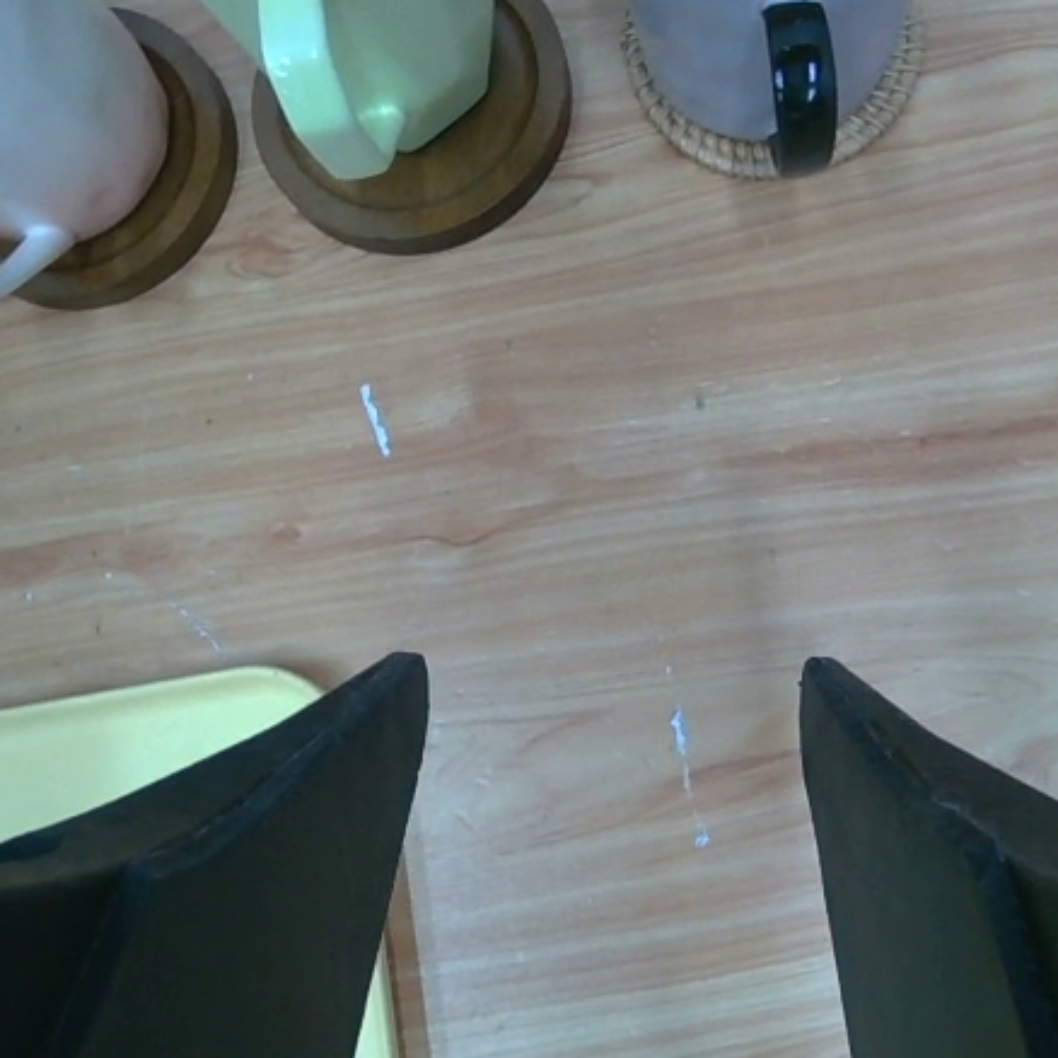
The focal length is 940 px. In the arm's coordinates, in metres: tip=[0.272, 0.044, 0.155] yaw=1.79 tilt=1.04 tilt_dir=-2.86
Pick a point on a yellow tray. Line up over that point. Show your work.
Yellow tray: pixel (25, 769)
Spot straight below the gripper: (673, 701)
Error right in the image ~ -0.212 m
Error up in the image ~ -0.023 m
Image right, in the arm's axes = (cos(yaw), sin(yaw)) = (cos(1.79), sin(1.79)) = (-0.217, 0.976)
Image up, in the arm's axes = (-sin(yaw), cos(yaw)) = (-0.976, -0.217)
Move = error right * image right + error up * image up = -0.212 * (-0.217, 0.976) + (-0.023) * (-0.976, -0.217) = (0.068, -0.202) m
Goal = tip + move = (0.272, 0.044) + (0.068, -0.202) = (0.340, -0.158) m
Distance to move = sqrt(0.068**2 + (-0.202)**2) = 0.213 m
Lined up before moving (within 0.02 m)? 0.213 >= 0.02, so no
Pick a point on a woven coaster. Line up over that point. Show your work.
Woven coaster: pixel (735, 155)
Spot straight below the gripper: (673, 701)
Error right in the image ~ 0.021 m
Error up in the image ~ 0.176 m
Image right, in the arm's axes = (cos(yaw), sin(yaw)) = (cos(1.79), sin(1.79)) = (-0.217, 0.976)
Image up, in the arm's axes = (-sin(yaw), cos(yaw)) = (-0.976, -0.217)
Move = error right * image right + error up * image up = 0.021 * (-0.217, 0.976) + 0.176 * (-0.976, -0.217) = (-0.176, -0.018) m
Goal = tip + move = (0.272, 0.044) + (-0.176, -0.018) = (0.096, 0.026) m
Distance to move = sqrt((-0.176)**2 + (-0.018)**2) = 0.177 m
Lined up before moving (within 0.02 m)? 0.177 >= 0.02, so no
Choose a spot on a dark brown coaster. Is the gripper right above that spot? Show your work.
Dark brown coaster: pixel (455, 189)
Spot straight below the gripper: (673, 701)
Error right in the image ~ -0.071 m
Error up in the image ~ 0.165 m
Image right, in the arm's axes = (cos(yaw), sin(yaw)) = (cos(1.79), sin(1.79)) = (-0.217, 0.976)
Image up, in the arm's axes = (-sin(yaw), cos(yaw)) = (-0.976, -0.217)
Move = error right * image right + error up * image up = -0.071 * (-0.217, 0.976) + 0.165 * (-0.976, -0.217) = (-0.146, -0.105) m
Goal = tip + move = (0.272, 0.044) + (-0.146, -0.105) = (0.126, -0.061) m
Distance to move = sqrt((-0.146)**2 + (-0.105)**2) = 0.180 m
Lined up (within 0.02 m)? 0.180 >= 0.02, so no
